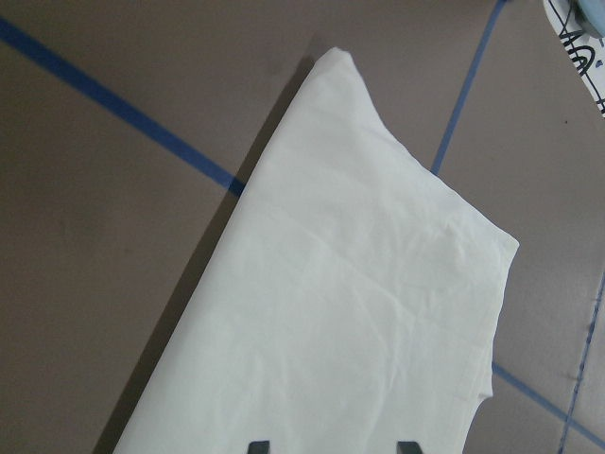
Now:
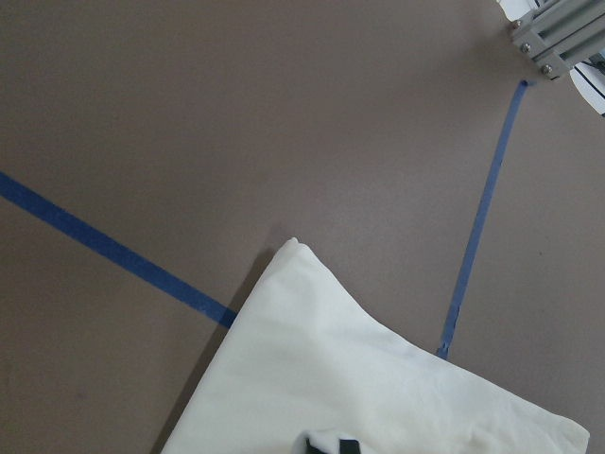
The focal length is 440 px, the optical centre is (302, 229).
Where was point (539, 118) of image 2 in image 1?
[511, 35]
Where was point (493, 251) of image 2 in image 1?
[458, 157]
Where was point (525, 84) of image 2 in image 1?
[503, 1]
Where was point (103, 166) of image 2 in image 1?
[129, 45]
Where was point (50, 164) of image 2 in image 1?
[78, 37]
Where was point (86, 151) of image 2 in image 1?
[112, 26]
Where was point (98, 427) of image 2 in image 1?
[140, 291]
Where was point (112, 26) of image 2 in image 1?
out of view
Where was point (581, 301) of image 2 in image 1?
[517, 205]
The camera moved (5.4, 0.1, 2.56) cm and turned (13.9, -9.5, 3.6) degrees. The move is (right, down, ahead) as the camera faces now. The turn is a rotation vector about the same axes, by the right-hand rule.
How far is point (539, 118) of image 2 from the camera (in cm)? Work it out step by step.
Same point in image 1: (511, 35)
Lens distortion: small
With the camera's turn undone = (511, 35) rotated by (-13.9, 9.5, -3.6) degrees = (577, 126)
Parallax in x = 577 − 539 = 38 px
Pixels from centre = 577 − 302 = 275 px
Depth = (focal length × move right − pixels from centre × move ahead) ÷ parallax = (440 × 5.4 − 275 × 2.56) ÷ 38 = (2376 − 704) ÷ 38 = 1672 ÷ 38 = 44.0 cm
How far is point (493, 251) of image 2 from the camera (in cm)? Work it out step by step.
Same point in image 1: (458, 157)
Lens distortion: small
With the camera's turn undone = (458, 157) rotated by (-13.9, 9.5, -3.6) degrees = (542, 251)
Parallax in x = 542 − 493 = 49 px
Pixels from centre = 542 − 302 = 240 px
Depth = (focal length × move right − pixels from centre × move ahead) ÷ parallax = (440 × 5.4 − 240 × 2.56) ÷ 49 = (2376 − 614.4) ÷ 49 = 1761.6 ÷ 49 = 36.0 cm
